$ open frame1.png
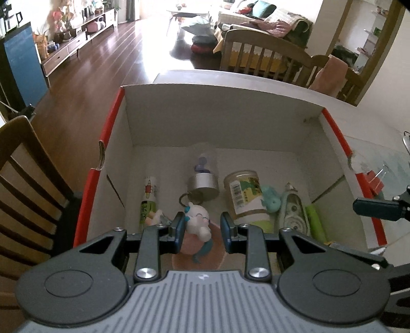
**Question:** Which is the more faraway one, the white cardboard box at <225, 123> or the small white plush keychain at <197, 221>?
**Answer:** Looks like the white cardboard box.

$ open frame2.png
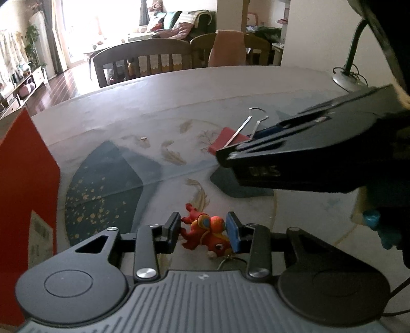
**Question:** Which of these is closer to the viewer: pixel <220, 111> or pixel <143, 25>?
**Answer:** Pixel <220, 111> sits closer.

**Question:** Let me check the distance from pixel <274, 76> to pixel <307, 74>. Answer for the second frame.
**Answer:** That's roughly 0.157 m.

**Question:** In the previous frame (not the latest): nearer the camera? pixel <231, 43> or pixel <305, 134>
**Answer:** It's pixel <305, 134>.

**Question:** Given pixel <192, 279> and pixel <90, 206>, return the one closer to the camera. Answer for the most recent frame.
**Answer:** Going with pixel <192, 279>.

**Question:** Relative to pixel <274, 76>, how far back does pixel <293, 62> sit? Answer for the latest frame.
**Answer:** I'd say 0.491 m.

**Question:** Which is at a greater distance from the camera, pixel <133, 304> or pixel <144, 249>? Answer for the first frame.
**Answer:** Pixel <144, 249> is farther.

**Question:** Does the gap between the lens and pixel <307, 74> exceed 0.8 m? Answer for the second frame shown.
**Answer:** no

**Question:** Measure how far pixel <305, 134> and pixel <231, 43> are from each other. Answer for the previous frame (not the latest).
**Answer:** Estimated: 0.730 m.

